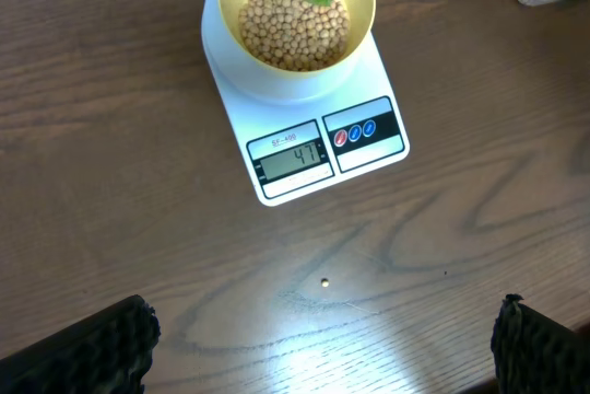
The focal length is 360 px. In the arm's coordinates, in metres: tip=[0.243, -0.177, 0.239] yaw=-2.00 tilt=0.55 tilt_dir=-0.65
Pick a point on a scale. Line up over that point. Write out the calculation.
Scale: pixel (305, 100)
Spot straight below the gripper: (293, 252)
Gap right in the picture ≈ 0.007 m
Gap up in the picture ≈ 0.136 m
Picture right, in the arm's axes = (cos(yaw), sin(yaw)) = (cos(-2.00), sin(-2.00)) = (-0.416, -0.909)
Picture up, in the arm's axes = (-sin(yaw), cos(yaw)) = (0.909, -0.416)
Move = gap right · picture right + gap up · picture up = 0.007 · (-0.416, -0.909) + 0.136 · (0.909, -0.416) = (0.121, -0.063) m
Target = tip + move = (0.243, -0.177) + (0.121, -0.063) = (0.364, -0.240) m
Distance to move = √(0.121² + (-0.063)²) = 0.136 m
Lined up before the move (within 0.02 m)? 0.136 ≥ 0.02, so no
